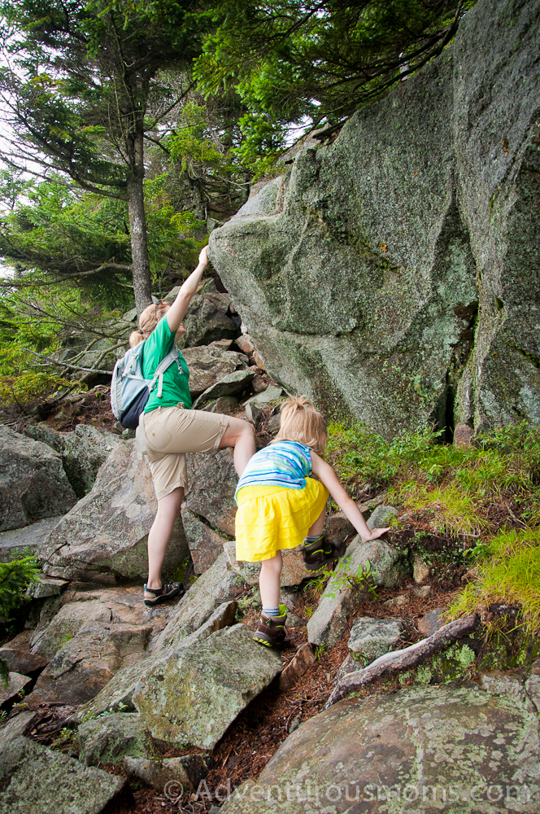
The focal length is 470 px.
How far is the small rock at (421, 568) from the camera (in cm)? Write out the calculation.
Edges: (417, 554), (417, 583)
Actual span ≈ 23.4 cm
Span in pixels = 583 − 554 = 29 px
Depth = focal length × actual span / span in pixels = 470 × 23.4 / 29 = 379.2 cm
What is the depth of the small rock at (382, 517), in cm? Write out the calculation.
Edges: (389, 505), (370, 530)
Actual span ≈ 27.8 cm
Span in pixels = √((389 − 370)² + (530 − 505)²) = 31 px
Depth = focal length × actual span / span in pixels = 470 × 27.8 / 31 = 421.5 cm
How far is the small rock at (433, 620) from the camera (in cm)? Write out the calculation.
Edges: (418, 629), (443, 609)
Actual span ≈ 22.2 cm
Span in pixels = √((443 − 418)² + (629 − 609)²) = 32 px
Depth = focal length × actual span / span in pixels = 470 × 22.2 / 32 = 326.1 cm
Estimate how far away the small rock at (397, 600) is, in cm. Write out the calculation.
Edges: (382, 606), (409, 595)
Actual span ≈ 22.6 cm
Span in pixels = √((409 − 382)² + (606 − 595)²) = 29 px
Depth = focal length × actual span / span in pixels = 470 × 22.6 / 29 = 366.3 cm
